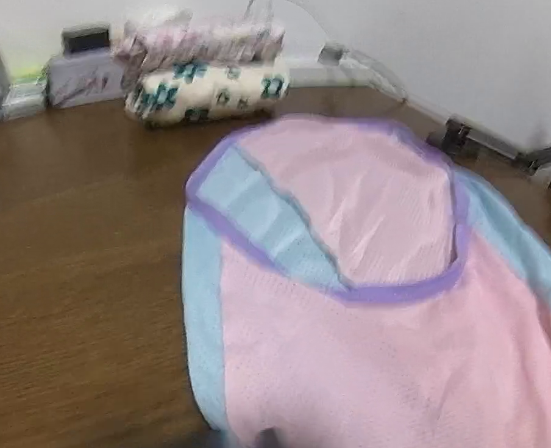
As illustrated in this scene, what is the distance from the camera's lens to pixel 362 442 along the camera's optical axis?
16.0cm

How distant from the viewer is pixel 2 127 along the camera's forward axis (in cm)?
46.2

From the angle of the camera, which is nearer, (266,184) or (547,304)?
(547,304)

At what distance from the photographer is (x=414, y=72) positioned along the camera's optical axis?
0.71m

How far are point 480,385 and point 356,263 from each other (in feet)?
0.33

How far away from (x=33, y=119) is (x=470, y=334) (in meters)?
0.50

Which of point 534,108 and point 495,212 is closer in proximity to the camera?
point 495,212

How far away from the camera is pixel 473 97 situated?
0.77 metres

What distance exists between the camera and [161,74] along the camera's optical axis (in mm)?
387

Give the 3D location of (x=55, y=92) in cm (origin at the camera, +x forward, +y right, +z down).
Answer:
(49.6, -26.1, -17.5)

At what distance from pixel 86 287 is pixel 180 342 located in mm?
69

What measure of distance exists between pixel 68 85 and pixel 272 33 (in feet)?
0.85

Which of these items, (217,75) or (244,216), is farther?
(217,75)

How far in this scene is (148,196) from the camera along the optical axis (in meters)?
0.31

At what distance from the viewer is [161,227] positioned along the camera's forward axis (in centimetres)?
28.0

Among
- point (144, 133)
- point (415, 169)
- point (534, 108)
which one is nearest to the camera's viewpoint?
point (415, 169)

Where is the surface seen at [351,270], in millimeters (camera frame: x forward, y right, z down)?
(252, 43, 25)

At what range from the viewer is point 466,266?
26.8 cm

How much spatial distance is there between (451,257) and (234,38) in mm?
270

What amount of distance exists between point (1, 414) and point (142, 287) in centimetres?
10.0

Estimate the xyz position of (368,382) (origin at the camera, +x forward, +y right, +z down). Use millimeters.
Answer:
(184, 41, 67)

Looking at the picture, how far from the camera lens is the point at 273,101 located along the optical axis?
0.43 metres

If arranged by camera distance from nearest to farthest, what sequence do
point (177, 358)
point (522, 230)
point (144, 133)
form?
point (177, 358), point (522, 230), point (144, 133)
